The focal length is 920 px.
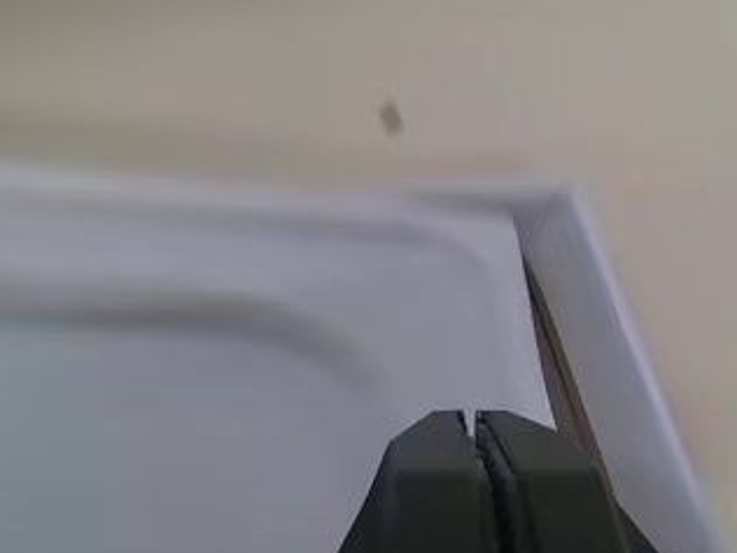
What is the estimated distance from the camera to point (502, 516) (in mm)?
71

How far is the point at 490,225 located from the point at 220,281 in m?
0.043

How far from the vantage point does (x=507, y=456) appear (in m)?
0.076

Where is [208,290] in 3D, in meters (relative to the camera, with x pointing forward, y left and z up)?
(0.130, 0.022, -0.002)

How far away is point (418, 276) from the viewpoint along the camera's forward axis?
0.138 m

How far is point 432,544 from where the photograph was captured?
66 mm

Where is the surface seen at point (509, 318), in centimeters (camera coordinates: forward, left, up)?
(13.9, -2.1, -0.6)

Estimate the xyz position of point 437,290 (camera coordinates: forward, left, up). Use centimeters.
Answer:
(13.8, -1.0, -0.2)

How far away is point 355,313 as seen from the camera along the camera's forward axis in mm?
133

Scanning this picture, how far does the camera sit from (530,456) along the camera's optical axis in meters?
0.075

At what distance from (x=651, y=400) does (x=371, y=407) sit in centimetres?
4.6

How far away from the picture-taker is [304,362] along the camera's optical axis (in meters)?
0.130

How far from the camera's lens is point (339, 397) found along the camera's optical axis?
12.8cm

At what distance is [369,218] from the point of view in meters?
0.139
